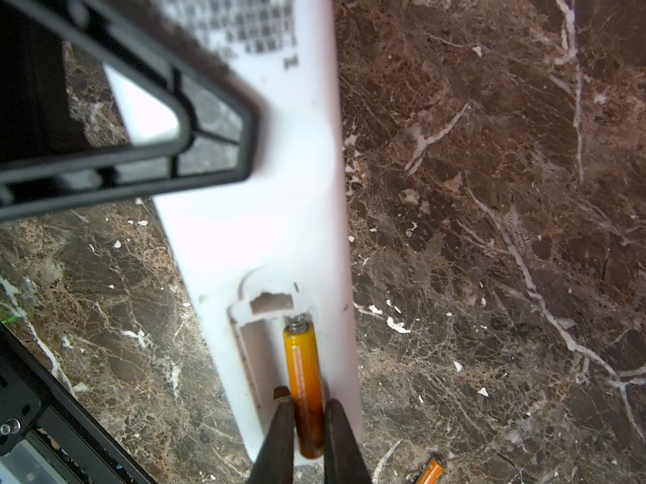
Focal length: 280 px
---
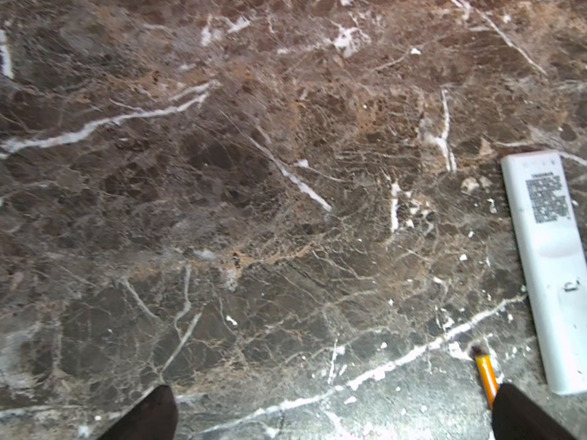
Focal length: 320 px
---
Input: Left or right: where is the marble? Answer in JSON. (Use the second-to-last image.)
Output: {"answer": "right"}
